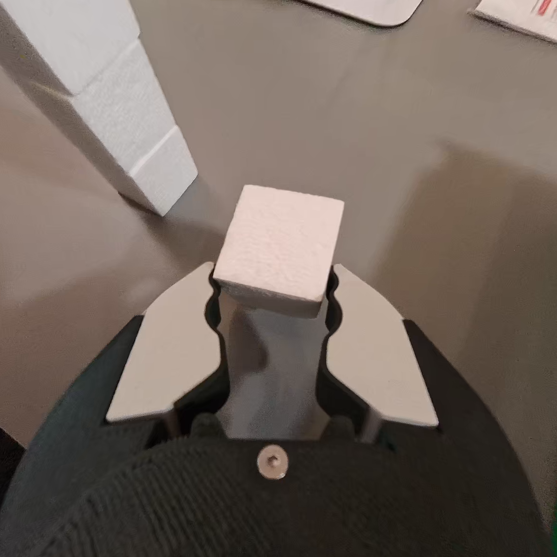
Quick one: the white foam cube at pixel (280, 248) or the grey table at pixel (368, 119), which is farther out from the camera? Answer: The grey table.
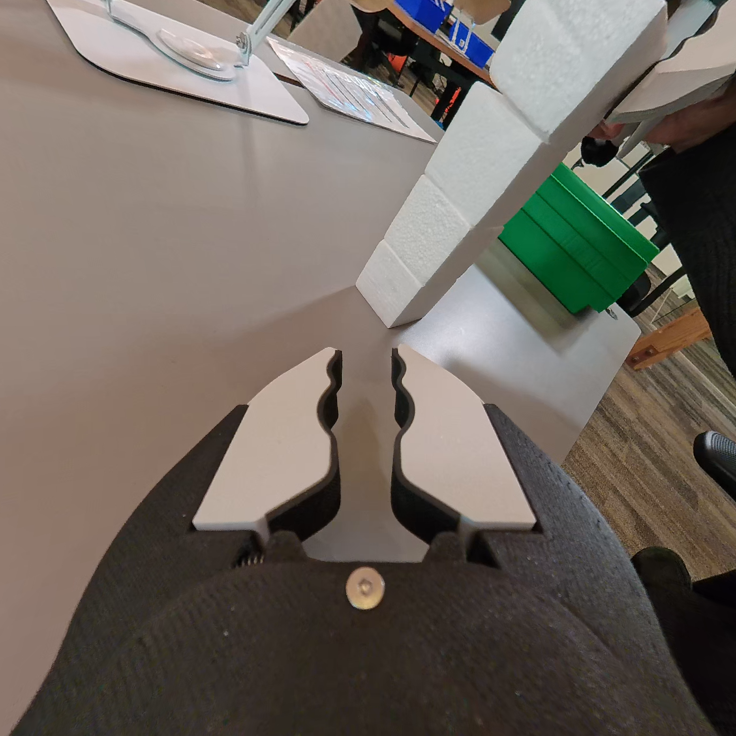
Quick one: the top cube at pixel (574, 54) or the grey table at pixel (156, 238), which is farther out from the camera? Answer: The grey table.
